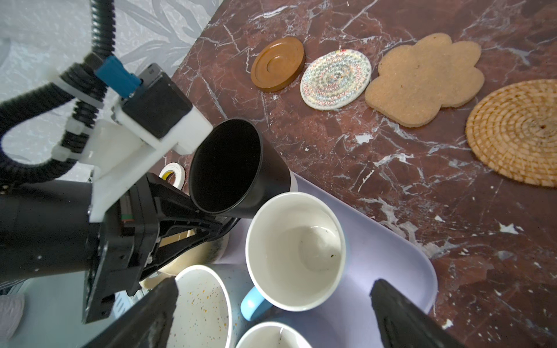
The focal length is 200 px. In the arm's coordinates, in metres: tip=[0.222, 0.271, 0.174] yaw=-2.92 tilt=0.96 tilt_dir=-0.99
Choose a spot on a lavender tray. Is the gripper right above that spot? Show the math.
Lavender tray: pixel (392, 241)
Spot straight below the gripper: (331, 273)
Offset right in the image ≈ 0.068 m
Offset up in the image ≈ 0.030 m
Image right, in the arm's axes = (cos(yaw), sin(yaw)) = (cos(-2.92), sin(-2.92)) = (-0.976, -0.220)
Image up, in the arm's axes = (-sin(yaw), cos(yaw)) = (0.220, -0.976)
Move = offset right * image right + offset up * image up = 0.068 * (-0.976, -0.220) + 0.030 * (0.220, -0.976) = (-0.060, -0.044) m
Target = tip + move = (0.222, 0.271) + (-0.060, -0.044) = (0.162, 0.227) m
Distance to move = sqrt((-0.060)^2 + (-0.044)^2) = 0.074 m
Lined up (within 0.02 m)? 0.074 >= 0.02, so no
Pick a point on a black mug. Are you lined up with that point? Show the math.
Black mug: pixel (224, 168)
Spot straight below the gripper: (331, 273)
Offset right in the image ≈ -0.095 m
Offset up in the image ≈ 0.109 m
Image right, in the arm's axes = (cos(yaw), sin(yaw)) = (cos(-2.92), sin(-2.92)) = (-0.976, -0.220)
Image up, in the arm's axes = (-sin(yaw), cos(yaw)) = (0.220, -0.976)
Move = offset right * image right + offset up * image up = -0.095 * (-0.976, -0.220) + 0.109 * (0.220, -0.976) = (0.117, -0.085) m
Target = tip + move = (0.222, 0.271) + (0.117, -0.085) = (0.339, 0.186) m
Distance to move = sqrt(0.117^2 + (-0.085)^2) = 0.145 m
Lined up (within 0.02 m)? 0.145 >= 0.02, so no
